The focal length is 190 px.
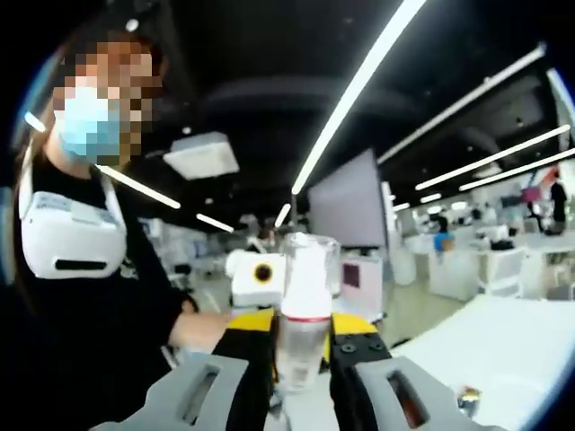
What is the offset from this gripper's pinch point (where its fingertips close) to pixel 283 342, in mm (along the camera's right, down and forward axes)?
(-21, 15, -29)

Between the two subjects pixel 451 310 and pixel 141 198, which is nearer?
pixel 451 310

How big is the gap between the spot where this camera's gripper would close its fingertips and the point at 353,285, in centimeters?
82.3

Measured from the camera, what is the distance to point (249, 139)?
2.549 meters

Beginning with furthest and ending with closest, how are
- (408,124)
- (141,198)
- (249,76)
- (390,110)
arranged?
(141,198) > (408,124) > (390,110) > (249,76)

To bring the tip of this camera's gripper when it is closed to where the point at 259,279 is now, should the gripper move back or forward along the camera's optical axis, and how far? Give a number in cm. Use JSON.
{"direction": "forward", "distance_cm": 9.3}

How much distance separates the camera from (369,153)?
2.029ft

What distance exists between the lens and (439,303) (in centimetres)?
201.2

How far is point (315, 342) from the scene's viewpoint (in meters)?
0.099

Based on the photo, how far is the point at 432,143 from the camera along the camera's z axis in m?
2.800

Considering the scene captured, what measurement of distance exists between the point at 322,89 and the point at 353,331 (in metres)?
2.343

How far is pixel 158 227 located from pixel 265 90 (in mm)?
4510

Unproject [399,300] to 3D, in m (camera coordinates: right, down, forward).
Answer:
(1.643, 1.234, 2.643)

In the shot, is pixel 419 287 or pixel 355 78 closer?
pixel 355 78

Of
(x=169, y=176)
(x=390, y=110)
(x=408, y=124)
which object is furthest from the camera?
(x=169, y=176)

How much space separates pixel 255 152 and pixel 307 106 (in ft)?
4.010

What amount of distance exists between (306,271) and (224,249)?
563.3cm

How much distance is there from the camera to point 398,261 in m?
3.434

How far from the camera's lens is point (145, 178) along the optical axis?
2.854 m

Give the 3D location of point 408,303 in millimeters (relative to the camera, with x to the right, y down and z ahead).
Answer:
(1700, 1213, 2439)

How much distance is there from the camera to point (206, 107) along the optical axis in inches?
67.66

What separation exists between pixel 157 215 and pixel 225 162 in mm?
3427

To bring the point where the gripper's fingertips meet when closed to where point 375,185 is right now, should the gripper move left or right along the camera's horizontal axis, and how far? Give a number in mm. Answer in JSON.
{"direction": "right", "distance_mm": 247}

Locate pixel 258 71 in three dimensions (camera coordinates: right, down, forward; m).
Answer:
(-0.410, -1.554, 1.433)

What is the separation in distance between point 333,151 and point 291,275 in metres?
3.512

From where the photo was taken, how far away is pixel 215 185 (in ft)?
12.616
